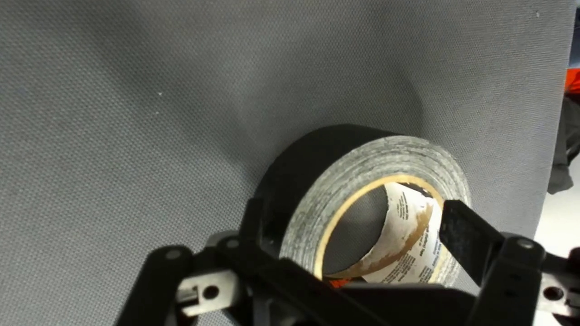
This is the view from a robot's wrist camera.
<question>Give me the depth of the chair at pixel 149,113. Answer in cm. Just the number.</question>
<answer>15.5</answer>
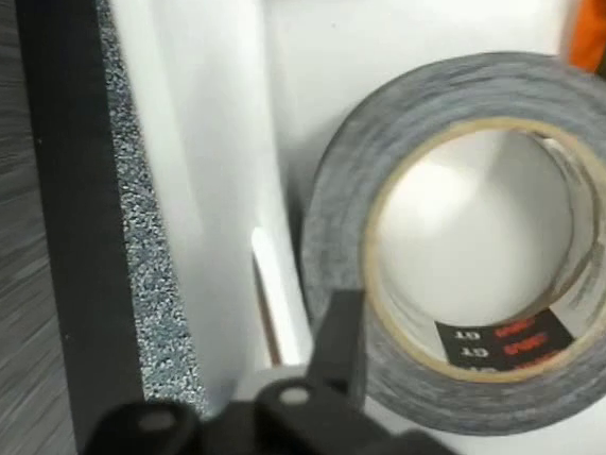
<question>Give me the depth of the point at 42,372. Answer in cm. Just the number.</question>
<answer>66.7</answer>
